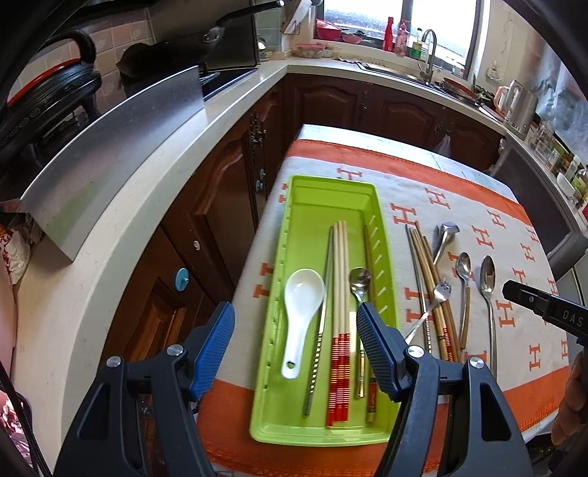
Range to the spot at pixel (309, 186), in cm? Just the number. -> 30.4
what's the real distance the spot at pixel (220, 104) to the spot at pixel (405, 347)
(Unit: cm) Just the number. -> 45.2
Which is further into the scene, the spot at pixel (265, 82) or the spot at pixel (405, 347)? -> spot at pixel (265, 82)
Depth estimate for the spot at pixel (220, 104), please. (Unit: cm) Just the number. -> 34.8
